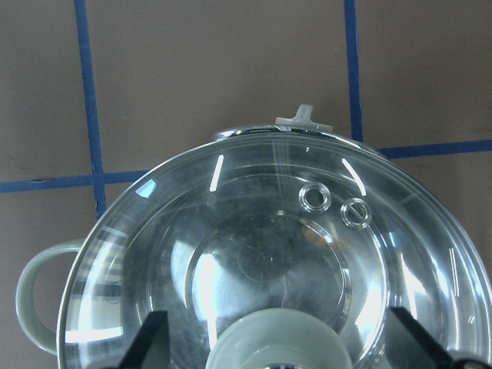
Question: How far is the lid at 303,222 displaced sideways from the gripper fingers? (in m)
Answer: Right by 0.031 m

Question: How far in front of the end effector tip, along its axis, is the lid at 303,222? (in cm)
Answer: 11.9 cm

